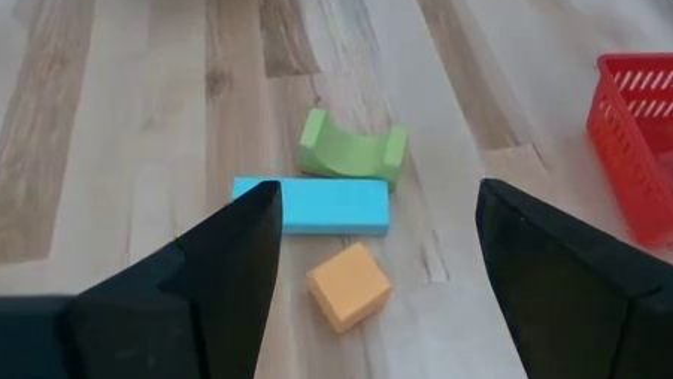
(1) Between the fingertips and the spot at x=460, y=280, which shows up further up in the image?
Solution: The fingertips.
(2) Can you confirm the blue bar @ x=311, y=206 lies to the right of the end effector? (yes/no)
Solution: No.
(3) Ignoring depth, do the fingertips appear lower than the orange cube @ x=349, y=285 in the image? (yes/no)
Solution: No.
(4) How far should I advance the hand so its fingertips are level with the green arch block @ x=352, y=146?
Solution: 18.3 centimeters.
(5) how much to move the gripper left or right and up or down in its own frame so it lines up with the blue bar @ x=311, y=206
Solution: Left: 2.5 centimeters, then down: 8.3 centimeters.
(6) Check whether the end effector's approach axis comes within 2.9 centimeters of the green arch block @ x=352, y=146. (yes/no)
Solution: No.
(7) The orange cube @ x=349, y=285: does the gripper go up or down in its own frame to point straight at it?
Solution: Down.
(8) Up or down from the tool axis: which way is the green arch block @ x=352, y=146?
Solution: Down.
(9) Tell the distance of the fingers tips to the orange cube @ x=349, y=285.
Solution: 13.2 centimeters.
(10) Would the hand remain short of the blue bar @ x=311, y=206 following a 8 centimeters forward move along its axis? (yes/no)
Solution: Yes.
